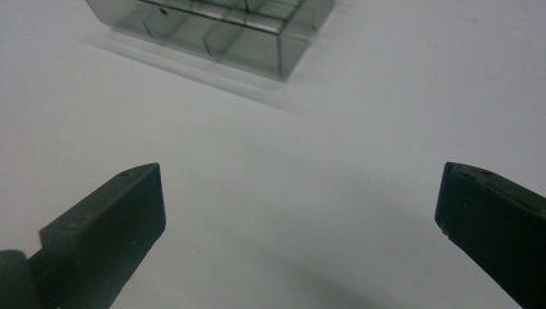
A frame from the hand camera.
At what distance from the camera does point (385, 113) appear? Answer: 187 mm
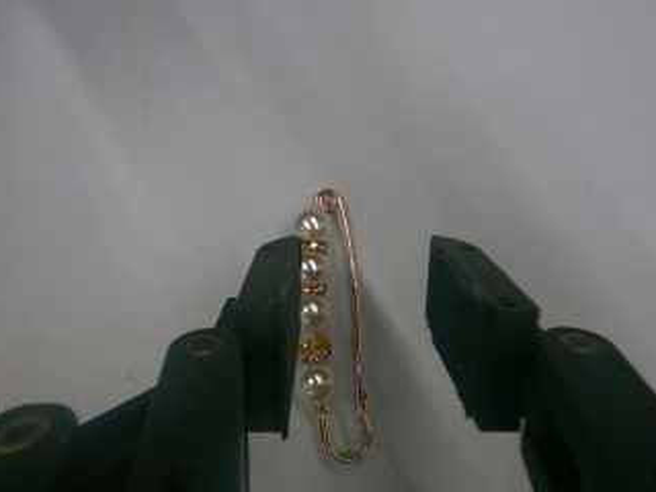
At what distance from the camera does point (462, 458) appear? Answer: 123 mm
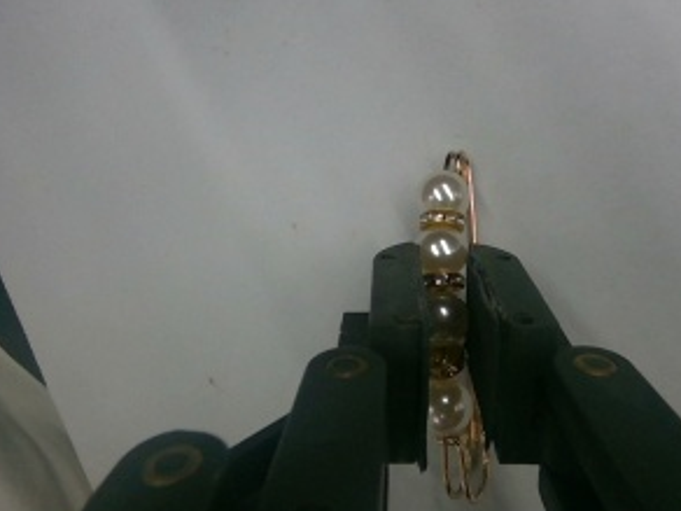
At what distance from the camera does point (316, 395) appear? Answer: 64 mm
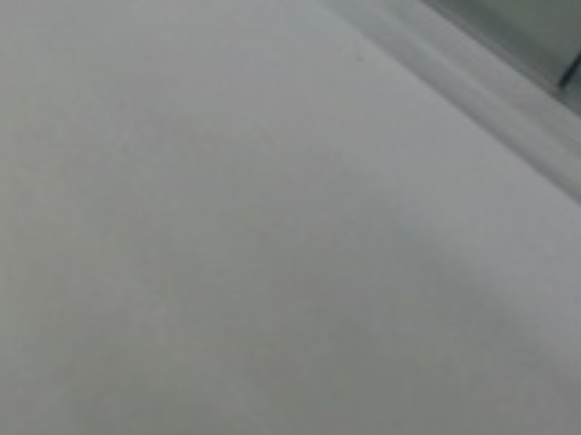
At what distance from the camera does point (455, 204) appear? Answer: 225 mm
